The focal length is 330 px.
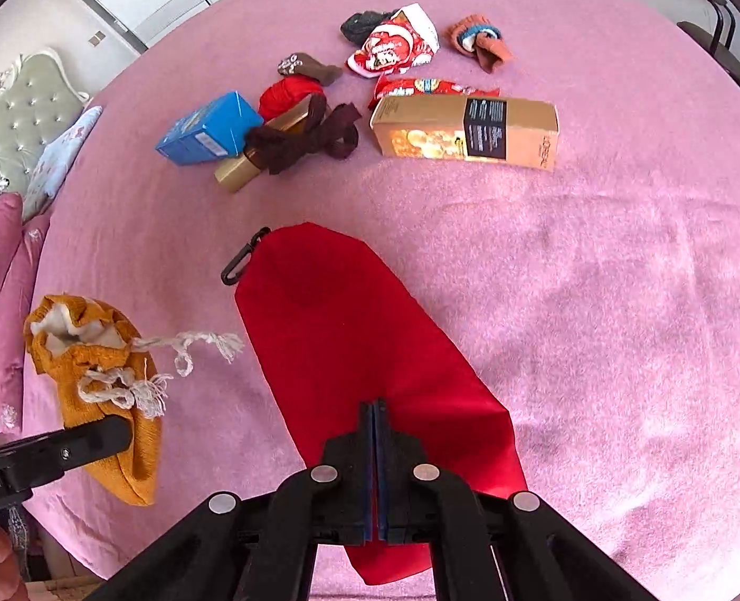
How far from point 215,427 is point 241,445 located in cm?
2.8

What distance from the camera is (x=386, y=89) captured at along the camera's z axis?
240 millimetres

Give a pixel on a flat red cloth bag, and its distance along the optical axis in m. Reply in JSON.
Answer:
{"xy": [359, 343], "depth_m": 0.143}

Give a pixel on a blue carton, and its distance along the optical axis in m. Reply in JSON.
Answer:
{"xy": [210, 130], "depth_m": 0.224}

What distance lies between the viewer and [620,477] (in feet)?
0.388

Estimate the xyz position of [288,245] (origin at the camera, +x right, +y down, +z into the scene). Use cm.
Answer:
(-4.7, -3.2, 18.3)

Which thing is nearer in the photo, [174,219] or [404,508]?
[404,508]

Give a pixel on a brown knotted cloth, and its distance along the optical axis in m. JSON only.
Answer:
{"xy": [306, 137], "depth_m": 0.232}

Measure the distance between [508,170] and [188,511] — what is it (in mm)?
355

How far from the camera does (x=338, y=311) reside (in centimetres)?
15.5

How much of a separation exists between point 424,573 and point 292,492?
0.451 feet

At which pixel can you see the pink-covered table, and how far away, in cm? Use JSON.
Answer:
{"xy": [606, 290], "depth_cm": 15.5}

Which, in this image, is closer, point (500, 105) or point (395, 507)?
point (395, 507)

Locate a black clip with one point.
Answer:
(240,265)

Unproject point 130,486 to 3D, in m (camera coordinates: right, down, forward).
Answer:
(-0.123, 0.092, 0.111)

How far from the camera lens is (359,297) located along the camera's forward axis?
0.513 feet

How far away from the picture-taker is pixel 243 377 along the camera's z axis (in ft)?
0.695

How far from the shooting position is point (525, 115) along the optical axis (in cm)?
16.5

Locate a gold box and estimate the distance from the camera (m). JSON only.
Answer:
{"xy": [467, 132], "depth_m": 0.183}

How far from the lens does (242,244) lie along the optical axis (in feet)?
0.823

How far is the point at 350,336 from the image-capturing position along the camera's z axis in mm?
146

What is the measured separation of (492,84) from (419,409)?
0.275m

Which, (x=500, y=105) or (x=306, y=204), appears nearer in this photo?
(x=500, y=105)
